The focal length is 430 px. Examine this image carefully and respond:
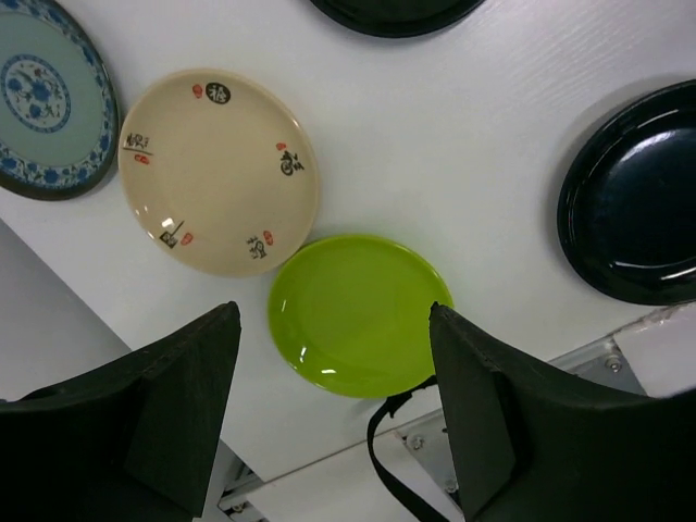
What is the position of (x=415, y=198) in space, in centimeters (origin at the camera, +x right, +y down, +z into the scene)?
(4.7, -4.6, 31.1)

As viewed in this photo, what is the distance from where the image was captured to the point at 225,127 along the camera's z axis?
30.6cm

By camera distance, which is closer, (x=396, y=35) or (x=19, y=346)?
(x=396, y=35)

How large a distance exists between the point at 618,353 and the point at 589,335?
2.7 centimetres

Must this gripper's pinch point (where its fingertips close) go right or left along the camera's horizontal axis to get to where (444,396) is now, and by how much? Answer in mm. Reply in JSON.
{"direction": "right", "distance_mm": 35}

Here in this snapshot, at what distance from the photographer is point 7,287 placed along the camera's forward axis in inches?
15.86

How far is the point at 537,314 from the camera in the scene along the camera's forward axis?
0.336 m

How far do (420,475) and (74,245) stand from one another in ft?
1.250

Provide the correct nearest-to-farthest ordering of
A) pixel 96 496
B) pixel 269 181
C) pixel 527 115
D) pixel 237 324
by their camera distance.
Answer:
pixel 96 496 < pixel 237 324 < pixel 527 115 < pixel 269 181

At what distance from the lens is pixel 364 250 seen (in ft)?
1.069

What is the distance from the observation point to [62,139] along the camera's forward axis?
1.068 ft

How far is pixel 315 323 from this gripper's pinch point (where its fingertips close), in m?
0.216

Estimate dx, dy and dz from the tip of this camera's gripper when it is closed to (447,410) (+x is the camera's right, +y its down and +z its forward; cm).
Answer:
(3.5, 2.5, -2.5)

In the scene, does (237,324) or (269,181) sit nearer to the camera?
(237,324)

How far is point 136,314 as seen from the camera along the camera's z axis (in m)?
0.390

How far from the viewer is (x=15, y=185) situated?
1.103ft

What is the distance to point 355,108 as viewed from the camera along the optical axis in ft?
0.956

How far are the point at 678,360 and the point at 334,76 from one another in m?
0.337

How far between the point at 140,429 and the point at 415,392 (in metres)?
0.324

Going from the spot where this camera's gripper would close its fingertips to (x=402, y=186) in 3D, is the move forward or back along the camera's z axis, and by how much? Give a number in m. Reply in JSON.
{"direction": "forward", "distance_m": 0.160}

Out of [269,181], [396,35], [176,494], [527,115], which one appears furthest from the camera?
[269,181]

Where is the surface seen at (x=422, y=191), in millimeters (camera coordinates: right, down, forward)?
(51, -50, 309)

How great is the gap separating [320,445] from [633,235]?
13.04 inches

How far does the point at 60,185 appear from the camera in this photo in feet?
1.098

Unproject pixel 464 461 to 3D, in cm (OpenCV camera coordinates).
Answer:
(2.8, 5.0, 10.6)

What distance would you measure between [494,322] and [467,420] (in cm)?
25.7
